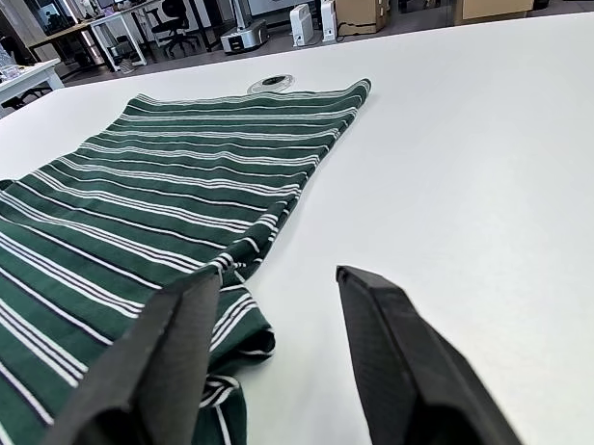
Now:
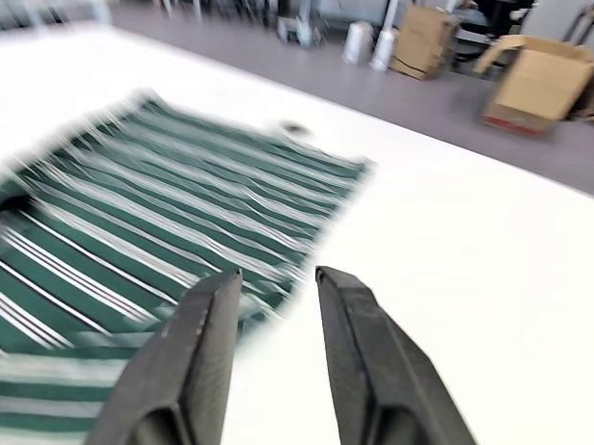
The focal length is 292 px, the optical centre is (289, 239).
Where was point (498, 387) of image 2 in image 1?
out of view
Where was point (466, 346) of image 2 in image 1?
out of view
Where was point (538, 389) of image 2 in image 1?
out of view
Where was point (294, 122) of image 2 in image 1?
[272, 79]
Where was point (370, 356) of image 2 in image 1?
on the gripper
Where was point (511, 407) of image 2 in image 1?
out of view
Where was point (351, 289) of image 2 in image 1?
on the gripper
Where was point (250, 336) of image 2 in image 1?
hidden
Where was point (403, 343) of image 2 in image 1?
on the gripper
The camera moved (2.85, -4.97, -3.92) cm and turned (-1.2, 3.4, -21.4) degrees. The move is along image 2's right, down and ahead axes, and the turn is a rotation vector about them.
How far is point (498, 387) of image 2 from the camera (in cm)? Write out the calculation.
Same point in image 1: out of view, so can't triangulate
Depth ≈ 20.4 cm
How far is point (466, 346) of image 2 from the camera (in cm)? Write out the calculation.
Same point in image 1: out of view, so can't triangulate
Depth ≈ 22.2 cm
